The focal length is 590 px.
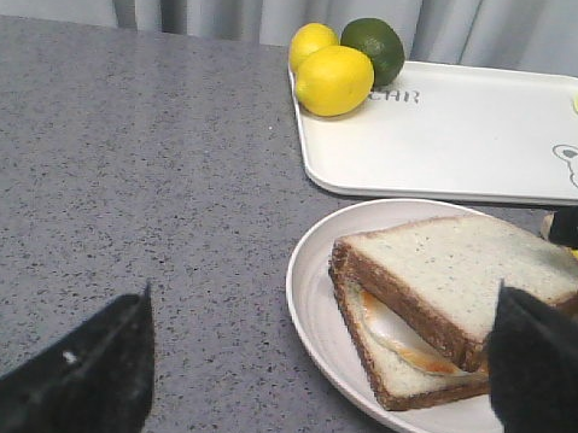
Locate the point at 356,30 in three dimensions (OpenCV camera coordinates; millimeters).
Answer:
(70, -192, 603)

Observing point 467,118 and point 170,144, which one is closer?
point 170,144

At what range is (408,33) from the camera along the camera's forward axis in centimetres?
70.5

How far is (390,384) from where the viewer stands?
0.308m

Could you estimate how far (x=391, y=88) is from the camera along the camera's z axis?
638 millimetres

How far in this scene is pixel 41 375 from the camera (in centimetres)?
7.8

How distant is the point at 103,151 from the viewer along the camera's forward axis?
0.479 m

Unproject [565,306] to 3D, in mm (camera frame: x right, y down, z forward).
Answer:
(156, 51, 331)

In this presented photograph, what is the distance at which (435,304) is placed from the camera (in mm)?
304

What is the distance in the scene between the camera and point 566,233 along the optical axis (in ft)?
1.085

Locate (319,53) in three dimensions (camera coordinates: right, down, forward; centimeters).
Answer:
(2.8, -15.2, 54.7)

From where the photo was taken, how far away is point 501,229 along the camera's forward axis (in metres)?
0.395

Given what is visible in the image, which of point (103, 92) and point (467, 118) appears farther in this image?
point (467, 118)

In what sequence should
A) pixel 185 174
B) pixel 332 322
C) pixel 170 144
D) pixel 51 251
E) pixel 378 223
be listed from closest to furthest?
pixel 332 322 < pixel 51 251 < pixel 378 223 < pixel 185 174 < pixel 170 144

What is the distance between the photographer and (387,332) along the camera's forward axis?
32.8 centimetres

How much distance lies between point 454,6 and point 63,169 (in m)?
0.484

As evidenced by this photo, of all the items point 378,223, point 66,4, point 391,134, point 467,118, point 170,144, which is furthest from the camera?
point 66,4

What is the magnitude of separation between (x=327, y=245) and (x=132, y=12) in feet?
1.451

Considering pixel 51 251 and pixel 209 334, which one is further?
pixel 51 251

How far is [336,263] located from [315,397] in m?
0.077

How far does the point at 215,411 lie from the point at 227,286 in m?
0.089

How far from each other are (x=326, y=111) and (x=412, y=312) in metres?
0.280

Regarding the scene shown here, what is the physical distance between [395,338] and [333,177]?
0.191 metres
